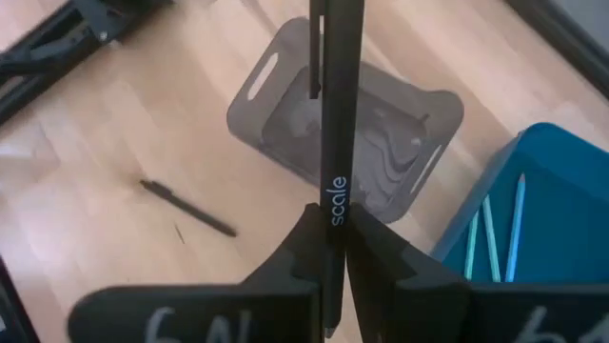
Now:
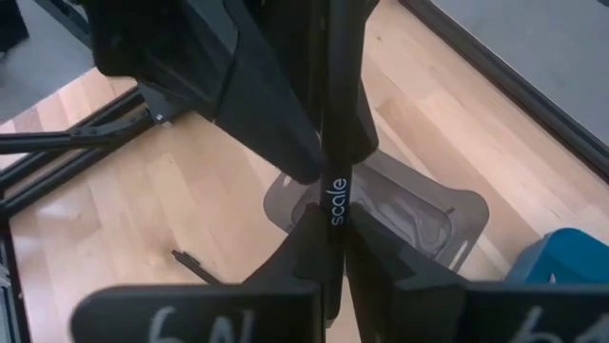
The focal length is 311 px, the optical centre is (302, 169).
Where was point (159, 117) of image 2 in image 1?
[103, 36]
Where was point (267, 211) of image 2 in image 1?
[231, 127]
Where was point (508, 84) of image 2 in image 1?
out of view
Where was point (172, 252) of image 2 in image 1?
[141, 182]
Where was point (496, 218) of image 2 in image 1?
[469, 117]
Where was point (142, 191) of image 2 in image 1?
[99, 122]
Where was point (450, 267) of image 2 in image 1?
[423, 171]
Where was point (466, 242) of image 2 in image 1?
[439, 147]
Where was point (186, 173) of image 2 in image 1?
[144, 99]
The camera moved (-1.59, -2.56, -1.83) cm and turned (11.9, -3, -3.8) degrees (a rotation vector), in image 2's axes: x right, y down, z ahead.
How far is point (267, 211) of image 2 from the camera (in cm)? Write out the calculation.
In image 1: (231, 127)
Lens distortion: small
Corrected for the turn = (231, 127) rotated by (-11.9, 3, 3.8) degrees = (249, 188)
Shift in y = 188 - 211 = -23 px
Pixels from centre = 188 - 169 = 19 px
Depth = (focal length * move down - pixels from centre * move ahead) / shift = (311 * (-2.56) - 19 * (-1.83)) / (-23) = (-796.16 - (-34.77)) / (-23) = -761.39 / (-23) = 33.1 cm
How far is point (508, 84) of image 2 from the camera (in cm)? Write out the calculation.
In image 1: out of view, so can't triangulate
Depth by eye ~ 40.5 cm
